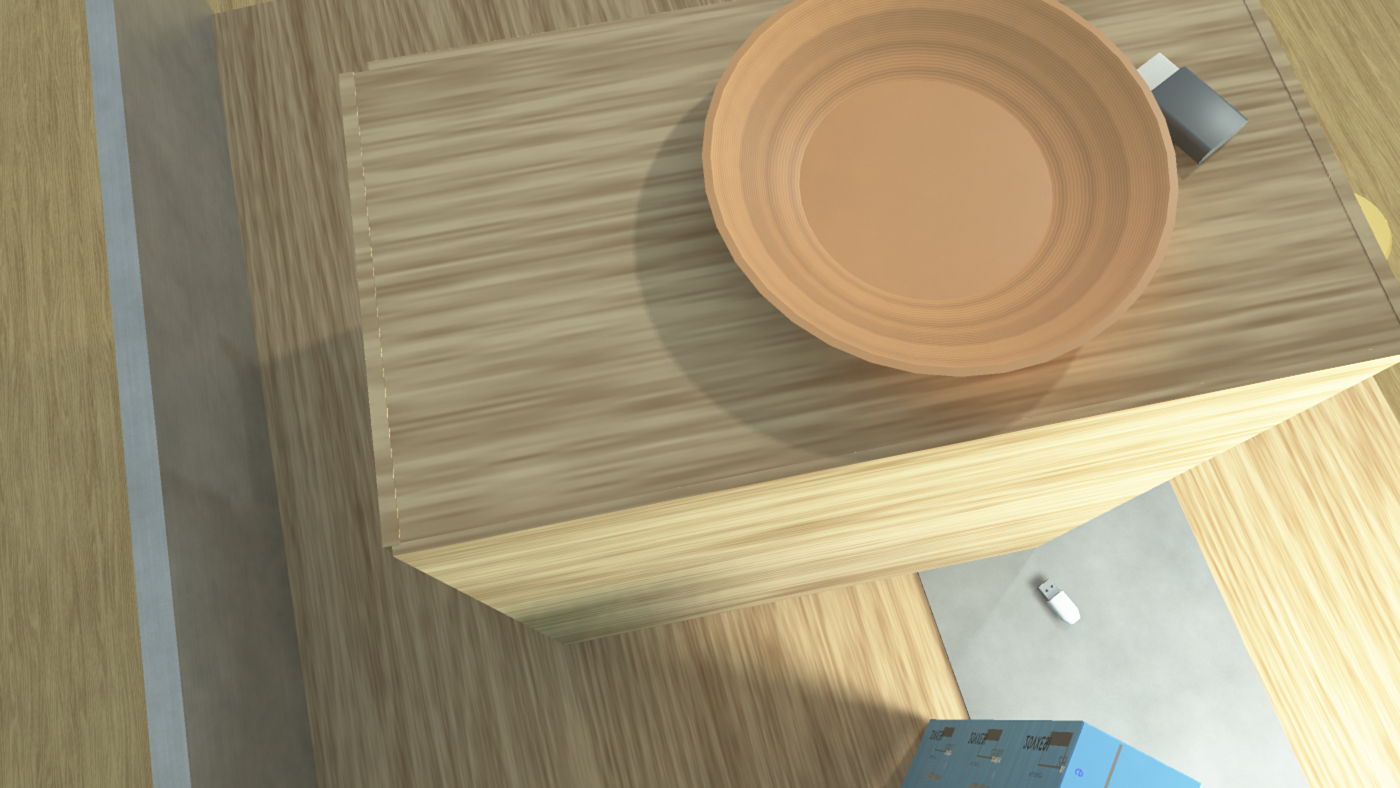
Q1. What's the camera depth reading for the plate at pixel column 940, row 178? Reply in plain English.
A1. Estimated at 0.357 m.

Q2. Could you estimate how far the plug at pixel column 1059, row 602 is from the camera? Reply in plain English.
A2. Approximately 0.705 m.

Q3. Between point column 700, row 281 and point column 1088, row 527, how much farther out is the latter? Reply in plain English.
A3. Around 0.385 m, I think.

